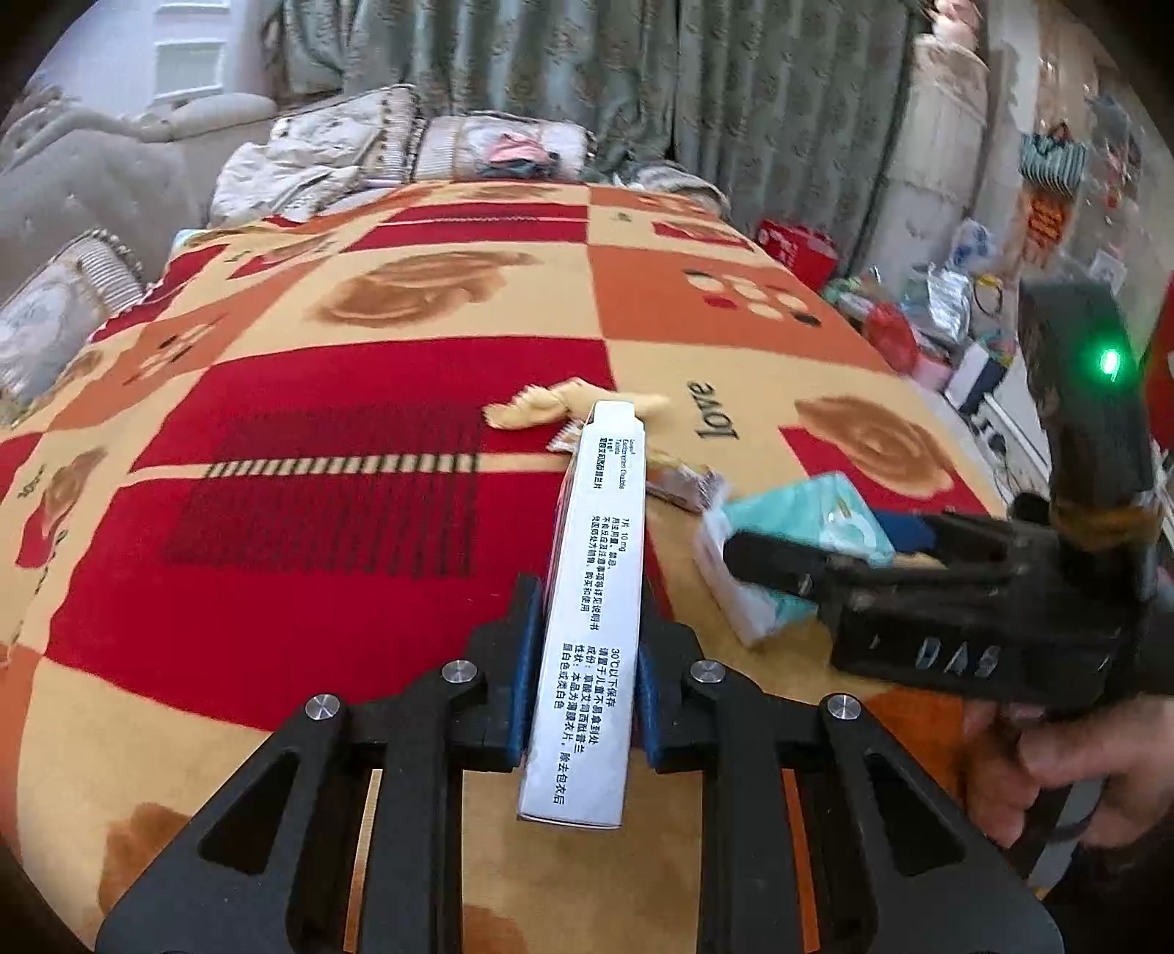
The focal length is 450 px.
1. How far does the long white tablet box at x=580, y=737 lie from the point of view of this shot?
8 centimetres
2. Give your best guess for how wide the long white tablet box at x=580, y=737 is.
2 centimetres
